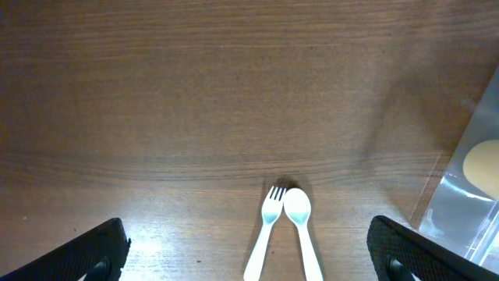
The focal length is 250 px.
If we only count the gripper's forward direction, how far is the fork near (263, 229) from the fingertips? Use a full sentence.
The remaining forward travel before the fingers are even with the fork near (263, 229) is 0.180 m.

Give me the side offset to the fork near (263, 229), measured from the fingertips. Use a full sentence.
Relative to the jaws, the side-to-side position of the fork near (263, 229) is 0.018 m right.

